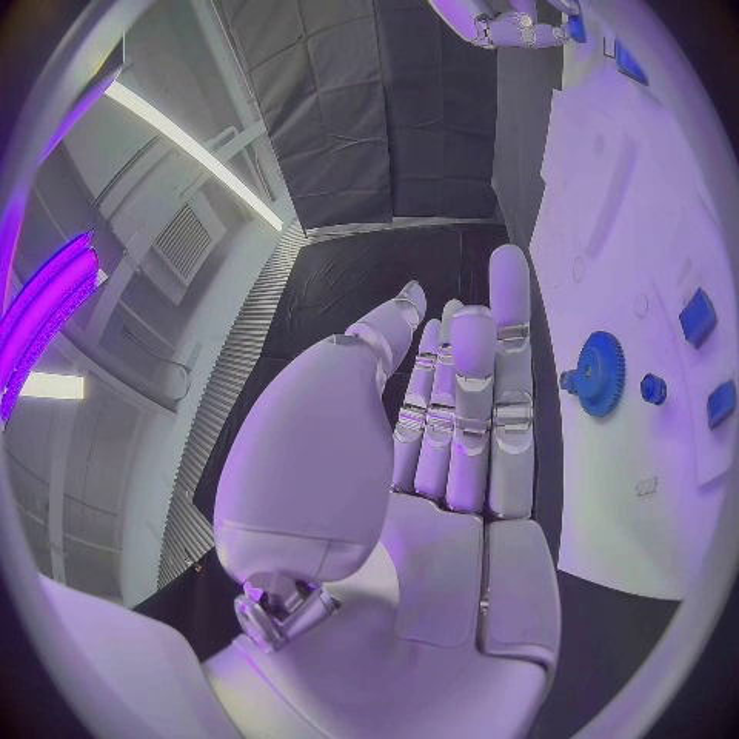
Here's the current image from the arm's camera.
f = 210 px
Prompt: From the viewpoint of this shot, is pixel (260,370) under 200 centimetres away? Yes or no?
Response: yes

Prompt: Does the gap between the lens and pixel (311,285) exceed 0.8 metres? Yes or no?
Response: yes

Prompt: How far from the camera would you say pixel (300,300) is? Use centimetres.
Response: 113.3 centimetres

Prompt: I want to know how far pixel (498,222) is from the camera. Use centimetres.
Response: 95.7 centimetres

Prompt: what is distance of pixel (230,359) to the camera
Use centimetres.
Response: 128.9 centimetres

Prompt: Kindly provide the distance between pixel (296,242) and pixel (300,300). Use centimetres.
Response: 53.6 centimetres

